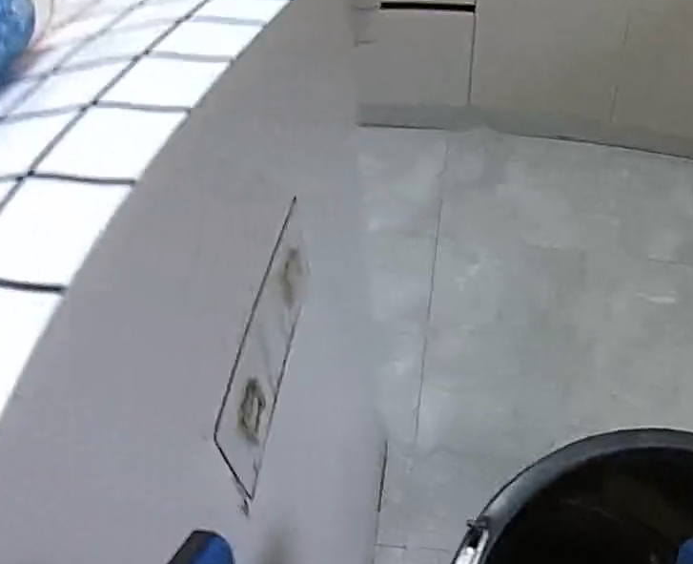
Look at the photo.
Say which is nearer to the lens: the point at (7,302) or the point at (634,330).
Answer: point at (7,302)
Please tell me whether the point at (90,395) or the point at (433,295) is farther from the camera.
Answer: point at (433,295)
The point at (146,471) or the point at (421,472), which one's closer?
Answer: point at (146,471)
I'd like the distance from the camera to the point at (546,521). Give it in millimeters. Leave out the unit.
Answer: 308
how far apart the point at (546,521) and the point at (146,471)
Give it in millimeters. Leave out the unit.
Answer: 239
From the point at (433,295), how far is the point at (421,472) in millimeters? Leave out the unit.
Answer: 437
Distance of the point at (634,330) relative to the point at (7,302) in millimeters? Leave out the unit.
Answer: 1275
